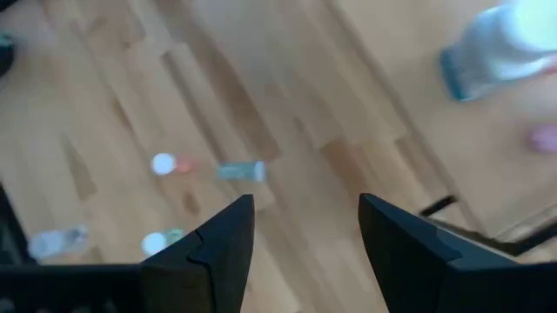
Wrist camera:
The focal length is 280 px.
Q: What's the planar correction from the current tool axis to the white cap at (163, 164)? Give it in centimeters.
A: left by 16.3 cm and down by 7.5 cm
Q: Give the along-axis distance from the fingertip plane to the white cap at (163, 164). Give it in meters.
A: approximately 0.228 m
